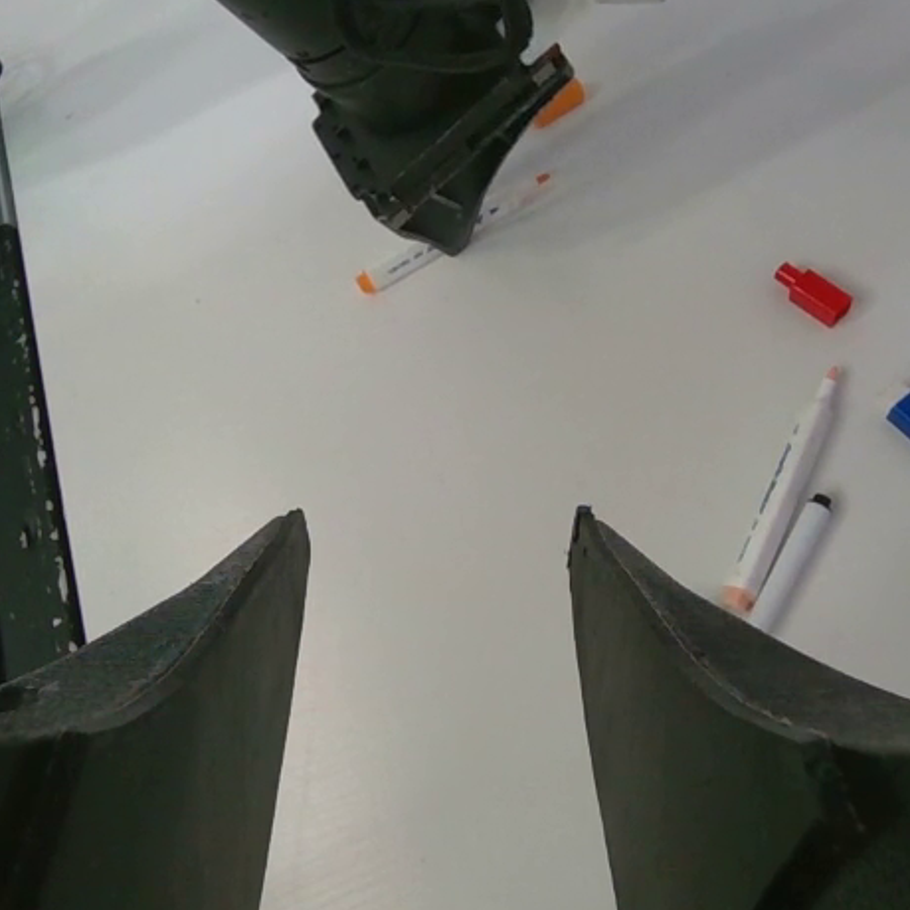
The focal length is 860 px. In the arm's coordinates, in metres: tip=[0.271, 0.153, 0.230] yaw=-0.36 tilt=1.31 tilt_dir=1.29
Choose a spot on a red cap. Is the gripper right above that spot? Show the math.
Red cap: at (825, 303)
Spot straight below the gripper: (579, 692)
Error right in the image: about 0.116 m
Error up in the image: about 0.156 m
Image right, in the arm's axes = (cos(yaw), sin(yaw)) = (cos(-0.36), sin(-0.36)) = (0.936, -0.352)
Image up, in the arm's axes = (-sin(yaw), cos(yaw)) = (0.352, 0.936)
Move = error right * image right + error up * image up = 0.116 * (0.936, -0.352) + 0.156 * (0.352, 0.936) = (0.163, 0.105) m
Goal = tip + move = (0.271, 0.153) + (0.163, 0.105) = (0.434, 0.258) m
Distance to move = sqrt(0.163^2 + 0.105^2) = 0.194 m
Lined up (within 0.02 m)? 0.194 >= 0.02, so no
